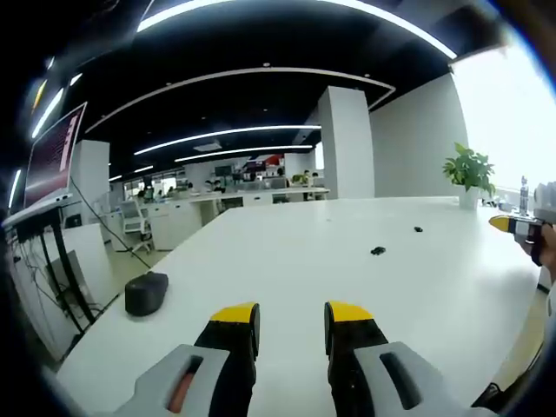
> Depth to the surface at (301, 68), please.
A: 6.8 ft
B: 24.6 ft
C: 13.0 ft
A
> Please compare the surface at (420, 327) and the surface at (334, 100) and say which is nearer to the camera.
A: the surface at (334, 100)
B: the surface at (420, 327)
B
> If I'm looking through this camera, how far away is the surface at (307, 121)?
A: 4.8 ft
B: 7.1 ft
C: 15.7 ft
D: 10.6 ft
C
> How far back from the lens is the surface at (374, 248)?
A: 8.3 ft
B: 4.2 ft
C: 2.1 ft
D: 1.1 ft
D
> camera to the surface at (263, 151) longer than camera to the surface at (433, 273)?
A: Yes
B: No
A
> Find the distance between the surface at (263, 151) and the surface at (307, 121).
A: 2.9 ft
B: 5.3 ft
B
